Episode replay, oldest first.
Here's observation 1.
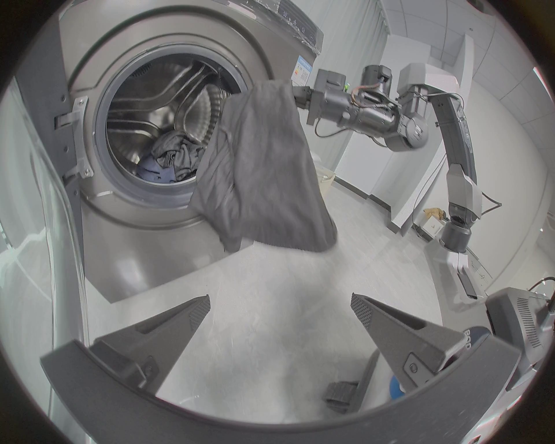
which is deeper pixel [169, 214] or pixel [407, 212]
pixel [407, 212]
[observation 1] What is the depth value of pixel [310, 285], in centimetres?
About 60.5 cm.
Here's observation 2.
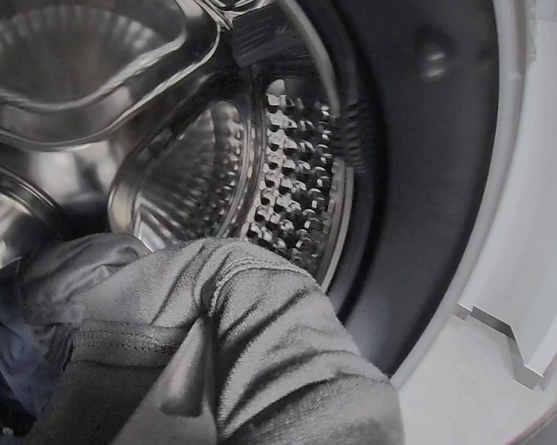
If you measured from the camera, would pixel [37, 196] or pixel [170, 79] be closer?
Pixel [37, 196] is the nearer one.
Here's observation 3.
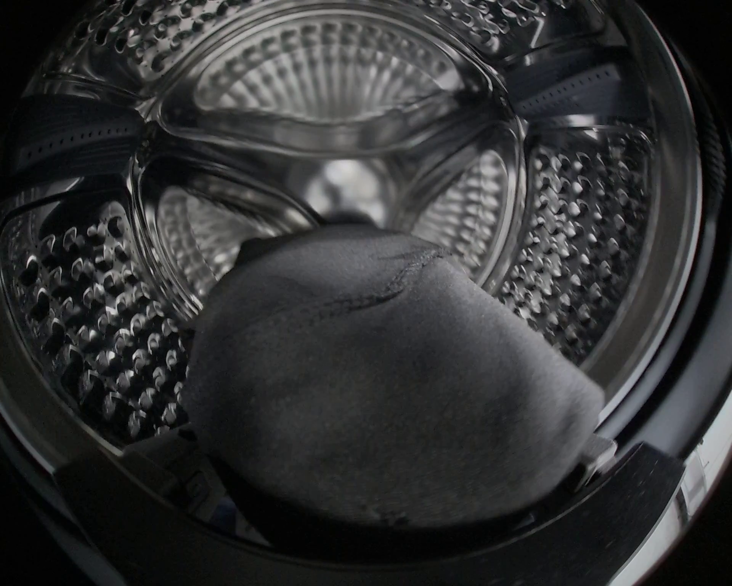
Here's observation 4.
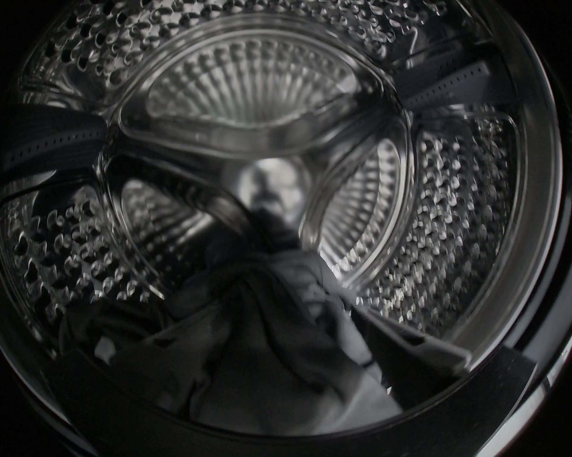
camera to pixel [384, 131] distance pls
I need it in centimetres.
About 18.0 cm.
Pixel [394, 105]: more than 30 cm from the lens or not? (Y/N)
N.
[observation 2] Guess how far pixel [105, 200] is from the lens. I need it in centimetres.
Depth: 23.1 cm.
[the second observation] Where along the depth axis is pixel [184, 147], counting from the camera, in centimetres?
Around 30.5 cm.
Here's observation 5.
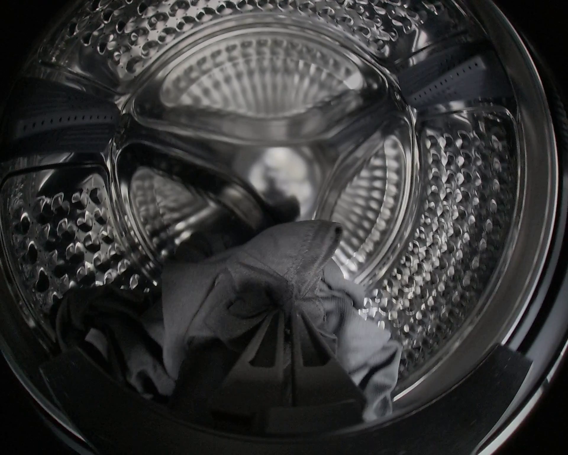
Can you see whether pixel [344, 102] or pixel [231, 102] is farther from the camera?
Pixel [344, 102] is further.
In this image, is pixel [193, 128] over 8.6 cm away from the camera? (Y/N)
Y.
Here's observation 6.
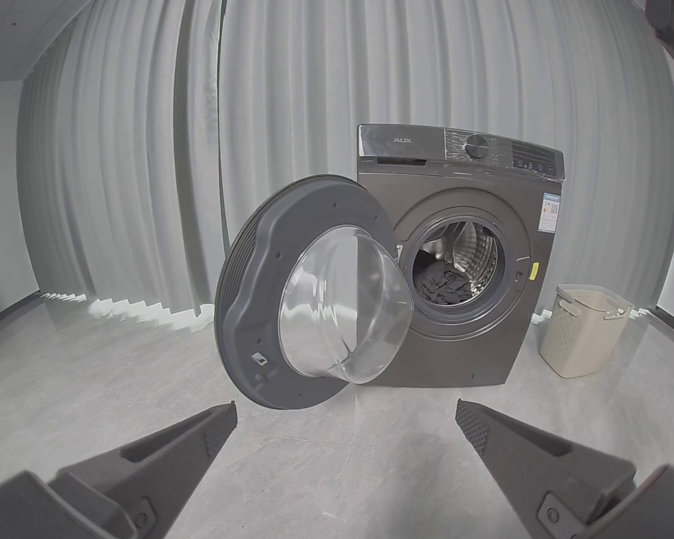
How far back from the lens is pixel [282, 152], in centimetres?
108.1 cm, roughly.
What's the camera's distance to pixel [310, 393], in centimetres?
Its depth is about 40.9 cm.
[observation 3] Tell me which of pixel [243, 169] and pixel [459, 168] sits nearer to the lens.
Pixel [243, 169], it seems.
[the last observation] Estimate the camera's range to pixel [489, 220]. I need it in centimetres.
I'd say 54.9 cm.
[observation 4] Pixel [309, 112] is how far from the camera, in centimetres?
14.6 cm, roughly.
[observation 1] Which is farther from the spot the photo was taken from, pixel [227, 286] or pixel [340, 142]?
It's pixel [340, 142].
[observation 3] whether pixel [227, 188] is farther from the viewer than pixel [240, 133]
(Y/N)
Y.
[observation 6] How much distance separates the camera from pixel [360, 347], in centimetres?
Estimated at 36.6 cm.
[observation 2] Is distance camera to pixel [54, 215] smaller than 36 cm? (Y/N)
Y.
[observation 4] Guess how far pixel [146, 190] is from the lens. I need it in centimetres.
Around 15.6 cm.
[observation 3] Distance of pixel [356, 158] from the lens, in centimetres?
Estimated at 14.7 cm.
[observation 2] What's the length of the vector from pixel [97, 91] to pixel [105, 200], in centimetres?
I'd say 11.3 cm.
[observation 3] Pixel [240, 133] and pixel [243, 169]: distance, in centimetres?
Around 3.4 cm.
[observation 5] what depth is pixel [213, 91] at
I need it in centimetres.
Somewhere near 13.0 cm.
